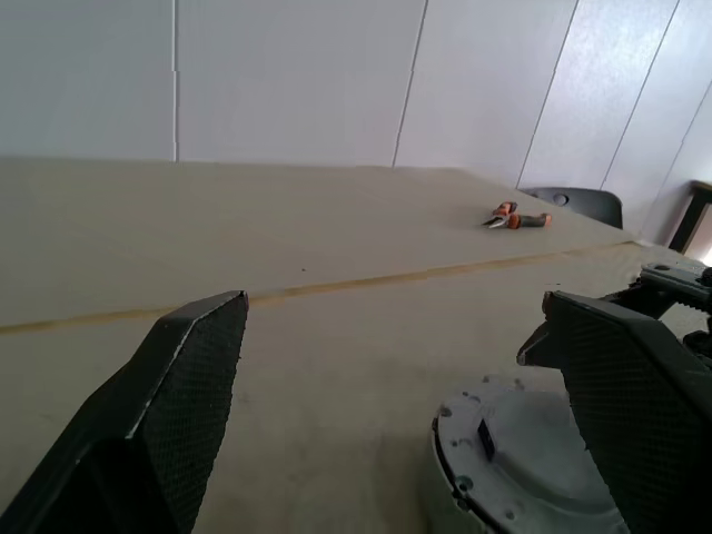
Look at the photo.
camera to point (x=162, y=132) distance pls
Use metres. About 0.605 metres.
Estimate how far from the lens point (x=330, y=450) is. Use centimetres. About 19.8 centimetres.
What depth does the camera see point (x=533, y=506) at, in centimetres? About 14.5 centimetres.
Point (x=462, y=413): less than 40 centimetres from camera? Yes.
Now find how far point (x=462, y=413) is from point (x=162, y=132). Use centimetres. About 58.3 centimetres.
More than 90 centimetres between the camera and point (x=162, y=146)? No.
